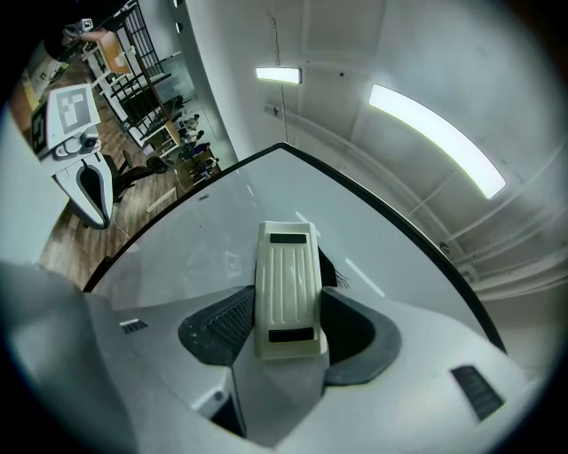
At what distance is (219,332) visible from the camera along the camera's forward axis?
0.06 metres

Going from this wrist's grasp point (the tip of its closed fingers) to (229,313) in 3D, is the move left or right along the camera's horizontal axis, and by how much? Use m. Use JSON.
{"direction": "left", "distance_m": 0.025}

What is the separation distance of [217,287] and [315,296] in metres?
0.12

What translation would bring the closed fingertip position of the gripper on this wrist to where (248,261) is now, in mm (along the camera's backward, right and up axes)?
(-51, -39, 5)

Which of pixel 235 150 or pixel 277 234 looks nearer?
pixel 277 234

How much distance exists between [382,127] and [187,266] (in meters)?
2.38

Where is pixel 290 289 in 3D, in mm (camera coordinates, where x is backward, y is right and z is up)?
(-95, 4, -51)

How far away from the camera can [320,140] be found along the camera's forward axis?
252.0cm

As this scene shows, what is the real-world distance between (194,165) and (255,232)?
5.84m

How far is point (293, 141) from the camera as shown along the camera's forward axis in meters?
3.36

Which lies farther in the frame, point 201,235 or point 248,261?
point 201,235

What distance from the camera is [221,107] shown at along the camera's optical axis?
2740mm

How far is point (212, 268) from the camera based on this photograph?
0.16 meters

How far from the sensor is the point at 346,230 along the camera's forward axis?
15.8cm

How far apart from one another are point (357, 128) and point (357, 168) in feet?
2.32

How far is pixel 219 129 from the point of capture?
373.3cm

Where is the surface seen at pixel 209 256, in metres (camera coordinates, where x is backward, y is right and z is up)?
(-0.169, -0.107, -0.049)

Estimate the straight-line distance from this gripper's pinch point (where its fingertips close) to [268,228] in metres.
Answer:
0.05

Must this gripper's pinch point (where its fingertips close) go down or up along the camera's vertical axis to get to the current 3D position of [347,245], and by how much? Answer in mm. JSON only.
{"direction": "up", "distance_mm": 25}

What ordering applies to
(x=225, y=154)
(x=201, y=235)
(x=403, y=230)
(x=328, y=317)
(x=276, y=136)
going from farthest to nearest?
(x=225, y=154), (x=276, y=136), (x=201, y=235), (x=403, y=230), (x=328, y=317)

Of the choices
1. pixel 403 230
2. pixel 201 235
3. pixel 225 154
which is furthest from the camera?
pixel 225 154

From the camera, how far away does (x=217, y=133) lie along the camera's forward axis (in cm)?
382.3

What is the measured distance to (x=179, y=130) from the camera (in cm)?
328.1

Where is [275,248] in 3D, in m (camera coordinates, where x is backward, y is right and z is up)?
(-0.104, -0.008, -0.021)

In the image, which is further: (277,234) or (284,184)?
(284,184)

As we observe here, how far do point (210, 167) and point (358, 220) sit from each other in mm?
5830

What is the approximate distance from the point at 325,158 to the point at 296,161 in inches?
116.47
